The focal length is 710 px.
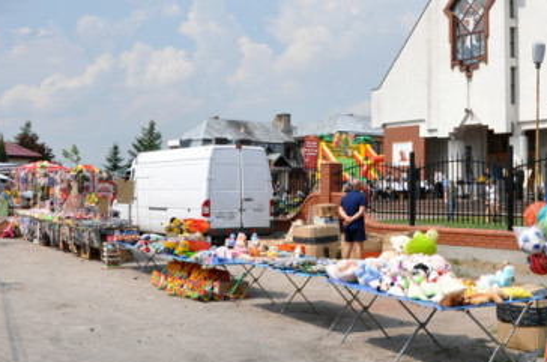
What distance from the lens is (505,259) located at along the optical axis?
13166 mm

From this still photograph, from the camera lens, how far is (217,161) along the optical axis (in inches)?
692

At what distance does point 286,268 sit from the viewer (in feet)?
31.4

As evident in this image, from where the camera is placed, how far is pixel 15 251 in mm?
18677

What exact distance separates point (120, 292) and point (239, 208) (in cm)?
618

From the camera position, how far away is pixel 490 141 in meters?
28.7

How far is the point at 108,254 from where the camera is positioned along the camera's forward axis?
15.4 meters

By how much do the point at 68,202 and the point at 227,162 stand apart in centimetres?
511

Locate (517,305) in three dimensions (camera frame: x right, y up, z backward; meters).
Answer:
(2.46, -1.26, -7.09)

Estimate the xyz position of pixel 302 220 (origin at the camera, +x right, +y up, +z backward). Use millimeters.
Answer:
(856, -1119, -20573)

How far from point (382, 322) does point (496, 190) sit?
27.1 feet

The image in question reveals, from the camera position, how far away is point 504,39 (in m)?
25.8

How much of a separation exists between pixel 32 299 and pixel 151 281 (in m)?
2.55

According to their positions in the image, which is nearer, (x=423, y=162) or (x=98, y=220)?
(x=98, y=220)

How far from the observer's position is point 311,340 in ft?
28.1

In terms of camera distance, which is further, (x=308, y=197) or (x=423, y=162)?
(x=423, y=162)

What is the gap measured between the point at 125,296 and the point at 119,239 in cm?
348

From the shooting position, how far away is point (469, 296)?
6.91 metres

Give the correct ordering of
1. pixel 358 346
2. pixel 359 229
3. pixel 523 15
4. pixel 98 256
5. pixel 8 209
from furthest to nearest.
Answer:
1. pixel 8 209
2. pixel 523 15
3. pixel 98 256
4. pixel 359 229
5. pixel 358 346

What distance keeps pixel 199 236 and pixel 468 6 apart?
1956 cm

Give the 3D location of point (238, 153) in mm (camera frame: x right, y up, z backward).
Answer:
(-881, 689, -17992)

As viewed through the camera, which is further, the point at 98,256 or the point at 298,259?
the point at 98,256

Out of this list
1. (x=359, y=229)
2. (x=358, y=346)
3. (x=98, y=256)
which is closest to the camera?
(x=358, y=346)
